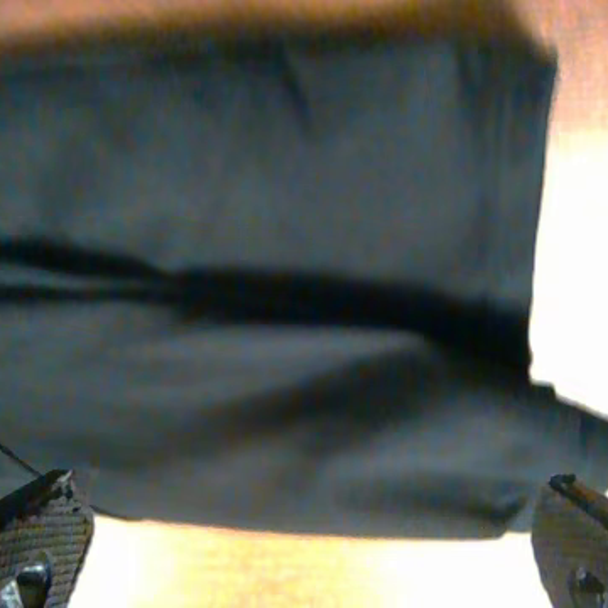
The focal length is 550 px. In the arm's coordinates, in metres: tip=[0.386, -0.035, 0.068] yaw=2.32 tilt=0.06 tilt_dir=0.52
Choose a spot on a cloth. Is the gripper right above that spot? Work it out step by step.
Cloth: pixel (171, 252)
Where the gripper would land: (315, 300)
Offset right in the image: about -0.041 m
Offset up in the image: about 0.015 m
Image right, in the arm's axes = (cos(yaw), sin(yaw)) = (cos(2.32), sin(2.32)) = (-0.681, 0.732)
Image up, in the arm's axes = (-sin(yaw), cos(yaw)) = (-0.732, -0.681)
Move = offset right * image right + offset up * image up = -0.041 * (-0.681, 0.732) + 0.015 * (-0.732, -0.681) = (0.017, -0.040) m
Target = tip + move = (0.386, -0.035) + (0.017, -0.040) = (0.403, -0.075) m
Length of the move = sqrt(0.017^2 + (-0.040)^2) = 0.043 m
Lined up (within 0.02 m)? 0.043 >= 0.02, so no
